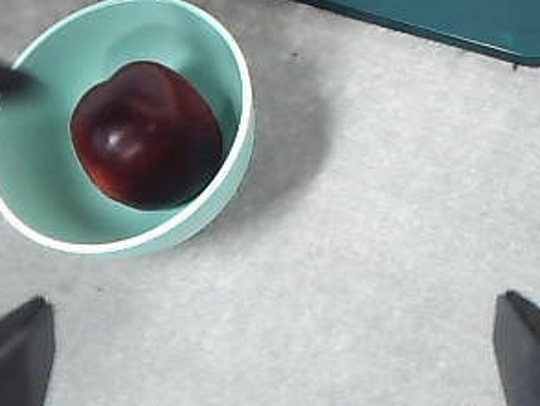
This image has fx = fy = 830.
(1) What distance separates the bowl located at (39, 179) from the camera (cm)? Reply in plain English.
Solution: The camera sees the bowl located at (39, 179) at a depth of 35.6 centimetres.
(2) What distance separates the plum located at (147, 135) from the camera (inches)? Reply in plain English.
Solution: The z-distance from the camera to the plum located at (147, 135) is 13.0 inches.
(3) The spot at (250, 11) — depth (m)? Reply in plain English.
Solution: The range from the camera to the spot at (250, 11) is 0.413 metres.
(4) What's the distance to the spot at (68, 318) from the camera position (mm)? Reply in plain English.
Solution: From the viewpoint of this photo, the spot at (68, 318) is 380 millimetres away.
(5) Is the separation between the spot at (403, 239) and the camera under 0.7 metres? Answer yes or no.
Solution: Yes
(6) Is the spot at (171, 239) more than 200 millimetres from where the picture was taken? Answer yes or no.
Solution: Yes
